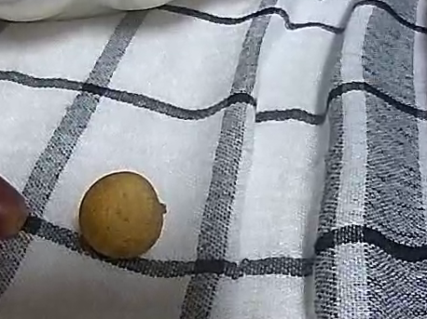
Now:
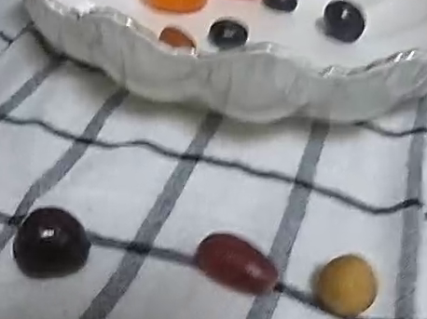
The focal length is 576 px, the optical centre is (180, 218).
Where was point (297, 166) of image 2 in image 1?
[90, 69]
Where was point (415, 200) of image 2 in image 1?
[243, 94]
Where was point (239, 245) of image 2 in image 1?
out of view
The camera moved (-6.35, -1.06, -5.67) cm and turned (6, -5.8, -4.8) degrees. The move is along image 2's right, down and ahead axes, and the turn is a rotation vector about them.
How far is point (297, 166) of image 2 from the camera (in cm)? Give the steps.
In image 1: (90, 69)
Lens distortion: too large to triangulate
Estimated depth ≈ 26.8 cm
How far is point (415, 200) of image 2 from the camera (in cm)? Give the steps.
In image 1: (243, 94)
Lens distortion: too large to triangulate
Estimated depth ≈ 24.4 cm
